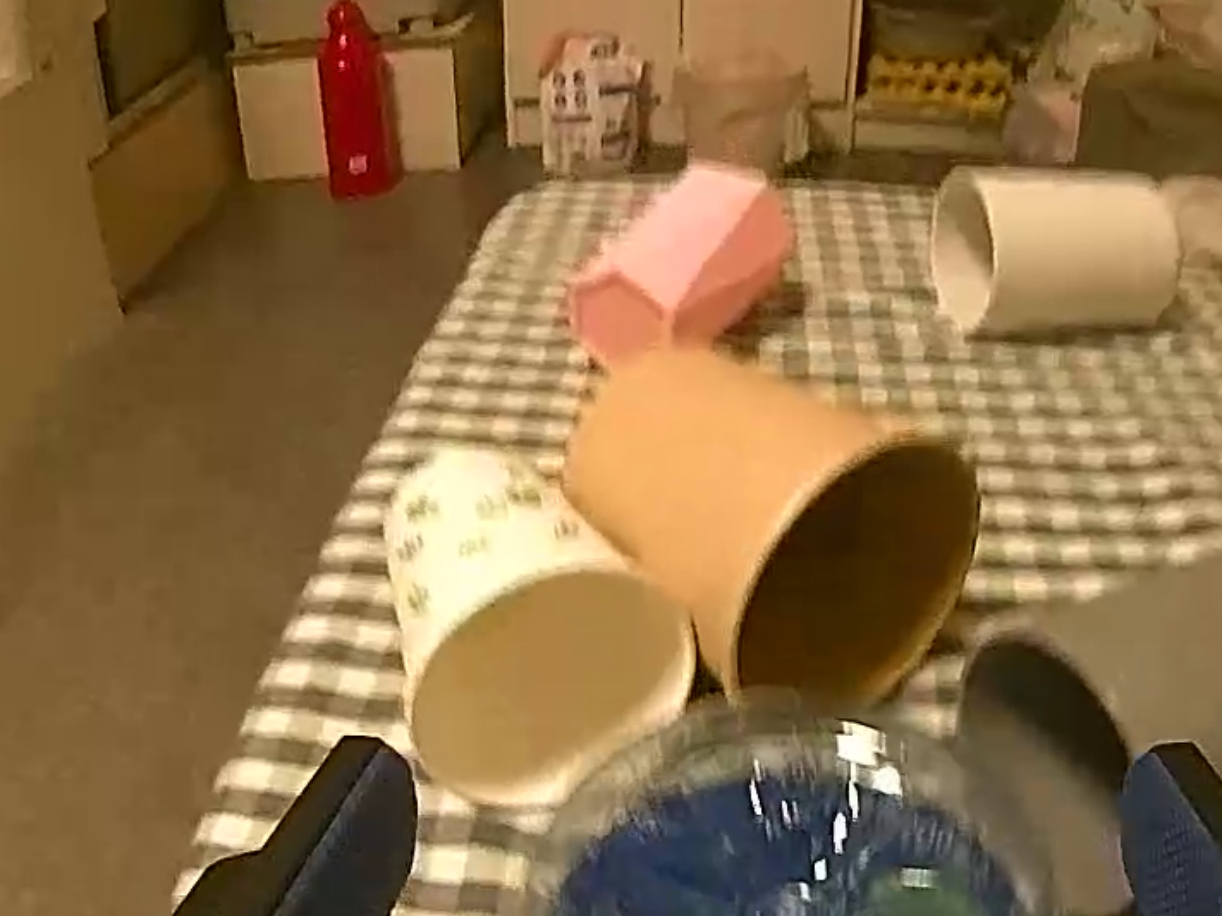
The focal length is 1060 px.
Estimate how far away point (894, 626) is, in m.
0.299
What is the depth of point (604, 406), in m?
0.289
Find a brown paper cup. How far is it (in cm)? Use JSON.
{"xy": [703, 509], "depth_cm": 24.9}
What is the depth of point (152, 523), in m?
1.081
